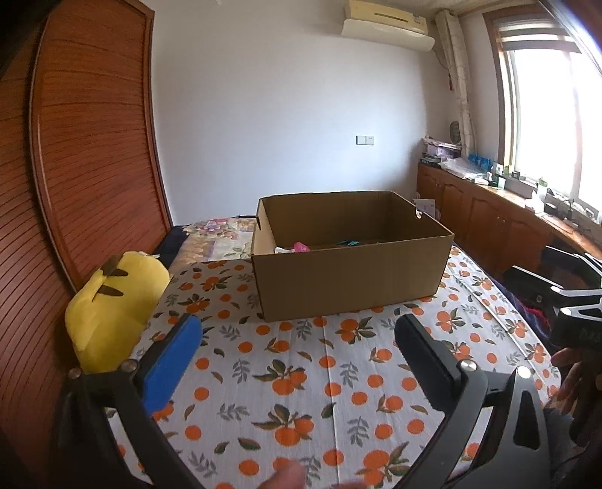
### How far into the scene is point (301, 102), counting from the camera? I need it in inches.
approximately 67 inches

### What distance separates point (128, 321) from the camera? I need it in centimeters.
approximately 44 centimeters

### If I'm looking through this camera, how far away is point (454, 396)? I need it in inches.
approximately 2 inches

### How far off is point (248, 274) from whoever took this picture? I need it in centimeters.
approximately 45 centimeters

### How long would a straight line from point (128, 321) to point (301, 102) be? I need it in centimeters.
approximately 198 centimeters

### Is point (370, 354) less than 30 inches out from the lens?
yep

